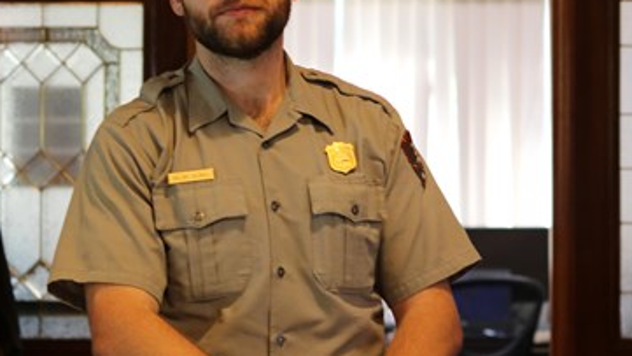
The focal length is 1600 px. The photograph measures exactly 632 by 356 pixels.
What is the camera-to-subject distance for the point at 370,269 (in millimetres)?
2465

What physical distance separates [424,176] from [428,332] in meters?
0.28

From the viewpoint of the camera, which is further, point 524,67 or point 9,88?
point 524,67

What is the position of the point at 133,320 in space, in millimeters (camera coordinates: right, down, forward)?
(-257, 200, 2261)

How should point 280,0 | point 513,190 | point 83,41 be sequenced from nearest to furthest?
point 280,0
point 83,41
point 513,190

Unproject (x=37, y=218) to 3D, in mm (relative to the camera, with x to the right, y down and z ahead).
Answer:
(-776, 112, 4471)

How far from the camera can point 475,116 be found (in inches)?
397

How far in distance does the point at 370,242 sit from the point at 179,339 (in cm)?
38

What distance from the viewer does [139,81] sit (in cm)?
445

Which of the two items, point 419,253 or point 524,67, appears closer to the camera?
point 419,253

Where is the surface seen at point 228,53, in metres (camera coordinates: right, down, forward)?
(-0.13, -0.18, 2.36)

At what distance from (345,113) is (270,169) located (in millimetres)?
176

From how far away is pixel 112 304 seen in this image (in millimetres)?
2286

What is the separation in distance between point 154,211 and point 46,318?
2.15 meters

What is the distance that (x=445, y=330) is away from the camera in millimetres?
2450

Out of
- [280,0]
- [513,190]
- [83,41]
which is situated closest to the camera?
[280,0]

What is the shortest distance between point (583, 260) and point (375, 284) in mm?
1995

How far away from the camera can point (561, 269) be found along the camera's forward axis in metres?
4.41

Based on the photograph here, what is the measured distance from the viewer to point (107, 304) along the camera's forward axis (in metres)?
2.29

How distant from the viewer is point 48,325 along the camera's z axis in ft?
14.6

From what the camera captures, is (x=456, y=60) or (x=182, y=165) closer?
(x=182, y=165)

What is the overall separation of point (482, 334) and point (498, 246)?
1034mm

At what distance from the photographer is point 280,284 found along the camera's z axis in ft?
7.86
